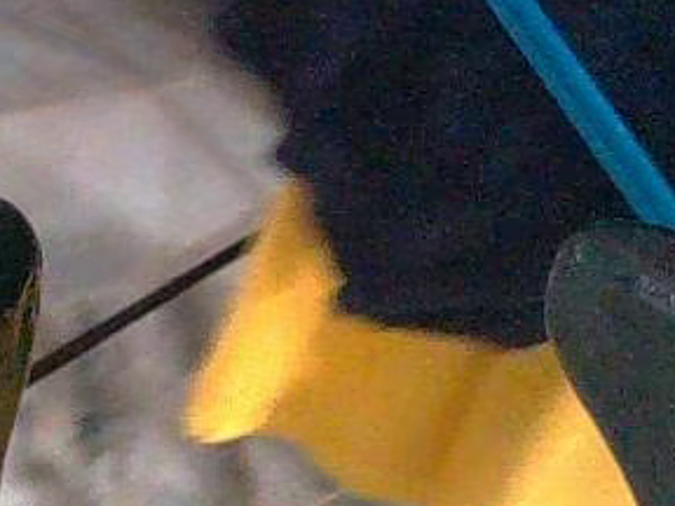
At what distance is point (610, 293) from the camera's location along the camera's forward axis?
91 mm

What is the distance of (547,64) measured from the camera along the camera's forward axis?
23.8 centimetres

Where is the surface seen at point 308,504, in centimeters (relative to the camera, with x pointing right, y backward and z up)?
(-2.7, -88.0, -22.8)

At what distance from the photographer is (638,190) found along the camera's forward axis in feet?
0.78

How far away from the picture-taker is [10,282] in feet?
0.28

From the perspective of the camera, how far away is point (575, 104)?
23.6 cm

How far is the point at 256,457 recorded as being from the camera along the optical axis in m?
0.89

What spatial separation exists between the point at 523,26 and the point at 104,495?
2.275 ft

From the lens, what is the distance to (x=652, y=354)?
0.276 ft

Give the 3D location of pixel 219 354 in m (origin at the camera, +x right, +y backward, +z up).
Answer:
(-0.088, -0.712, -0.076)

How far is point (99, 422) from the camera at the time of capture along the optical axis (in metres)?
0.87

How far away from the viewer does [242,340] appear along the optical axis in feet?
2.24

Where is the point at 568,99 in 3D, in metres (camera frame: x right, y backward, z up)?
(0.056, -0.237, 0.038)
